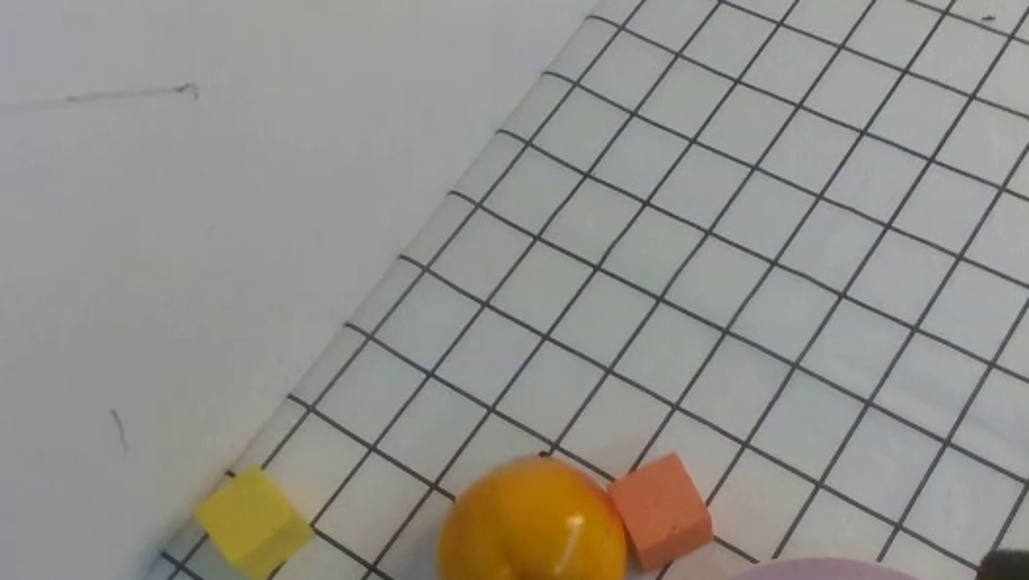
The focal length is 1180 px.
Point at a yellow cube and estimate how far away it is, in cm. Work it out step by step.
Position in the image: (249, 518)
Edges: (223, 487), (283, 562)
Apparent size = √((283 - 223)² + (562 - 487)²) = 96 px
True size ≈ 4.6 cm
Distance from the camera = focal length · true size / apparent size = 1180 · 4.6 / 96 = 56.5 cm
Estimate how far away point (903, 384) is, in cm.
56.6
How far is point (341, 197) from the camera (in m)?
0.585
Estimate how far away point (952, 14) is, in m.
0.676
